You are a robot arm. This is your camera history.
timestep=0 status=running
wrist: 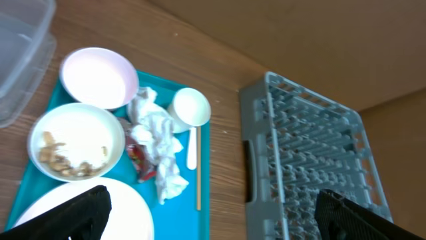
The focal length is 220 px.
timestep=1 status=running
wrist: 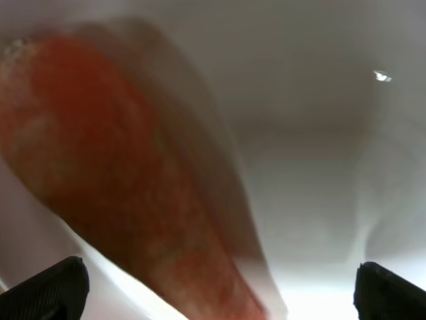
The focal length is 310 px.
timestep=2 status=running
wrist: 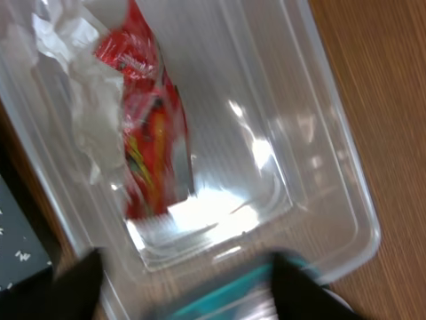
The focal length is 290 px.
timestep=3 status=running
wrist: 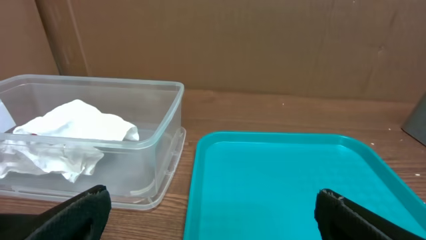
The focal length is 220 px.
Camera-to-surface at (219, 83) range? ~609 millimeters
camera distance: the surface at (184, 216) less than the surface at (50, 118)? yes
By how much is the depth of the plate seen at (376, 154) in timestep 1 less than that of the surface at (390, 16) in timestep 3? 397 millimeters
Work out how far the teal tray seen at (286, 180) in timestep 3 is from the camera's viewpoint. ~323 millimeters
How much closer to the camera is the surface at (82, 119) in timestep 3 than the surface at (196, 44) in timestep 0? 275 millimeters
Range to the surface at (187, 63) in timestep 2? ~268 millimeters
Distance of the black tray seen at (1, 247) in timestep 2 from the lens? ~244 millimeters
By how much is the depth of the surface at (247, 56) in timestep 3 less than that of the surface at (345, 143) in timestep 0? 221 millimeters
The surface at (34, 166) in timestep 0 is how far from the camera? ~313 millimeters
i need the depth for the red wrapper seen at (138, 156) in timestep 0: ~384 millimeters
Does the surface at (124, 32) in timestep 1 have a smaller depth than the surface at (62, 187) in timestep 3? yes
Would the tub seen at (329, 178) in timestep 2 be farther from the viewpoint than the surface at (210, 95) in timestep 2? no
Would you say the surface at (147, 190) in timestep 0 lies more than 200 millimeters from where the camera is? yes
